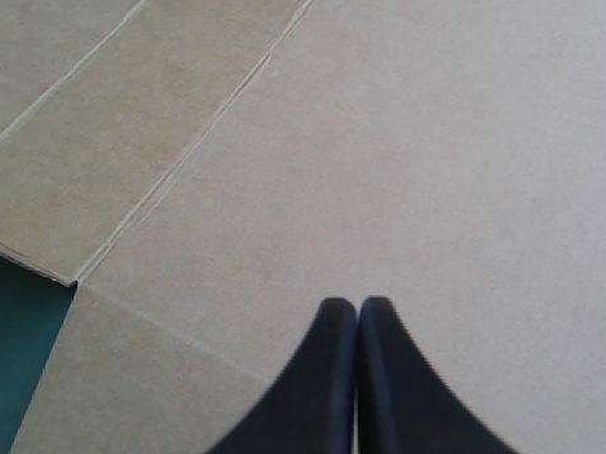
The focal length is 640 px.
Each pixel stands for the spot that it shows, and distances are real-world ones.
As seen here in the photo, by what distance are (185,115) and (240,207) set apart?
0.067 metres

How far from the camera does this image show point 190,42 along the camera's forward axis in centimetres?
36.4

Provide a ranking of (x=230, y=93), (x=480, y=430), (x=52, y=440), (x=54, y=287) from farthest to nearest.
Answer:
(x=230, y=93) > (x=54, y=287) > (x=52, y=440) > (x=480, y=430)

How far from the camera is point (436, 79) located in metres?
0.332

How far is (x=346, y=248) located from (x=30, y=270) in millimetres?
140

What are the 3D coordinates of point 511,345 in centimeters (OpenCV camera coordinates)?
(8.4, 4.8, 25.7)

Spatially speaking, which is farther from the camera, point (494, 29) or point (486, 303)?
point (494, 29)

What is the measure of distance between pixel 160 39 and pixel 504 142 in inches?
7.92

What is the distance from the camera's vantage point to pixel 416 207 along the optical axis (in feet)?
0.962

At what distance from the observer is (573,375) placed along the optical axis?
24.9cm

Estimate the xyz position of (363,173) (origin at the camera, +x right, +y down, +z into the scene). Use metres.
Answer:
(0.029, -0.025, 0.305)

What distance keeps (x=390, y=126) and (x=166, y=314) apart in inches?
5.53

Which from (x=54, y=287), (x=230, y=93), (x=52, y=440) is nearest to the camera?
(x=52, y=440)

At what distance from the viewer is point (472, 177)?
29.9 centimetres

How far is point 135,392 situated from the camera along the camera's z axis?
0.263 m

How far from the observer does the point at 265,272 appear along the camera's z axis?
0.283 metres

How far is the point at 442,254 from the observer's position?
0.918 ft

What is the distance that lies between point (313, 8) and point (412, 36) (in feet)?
0.207

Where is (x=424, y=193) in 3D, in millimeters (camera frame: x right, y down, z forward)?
(57, -16, 297)

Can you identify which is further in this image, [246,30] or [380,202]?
[246,30]

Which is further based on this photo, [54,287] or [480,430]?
[54,287]

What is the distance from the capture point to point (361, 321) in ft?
0.352
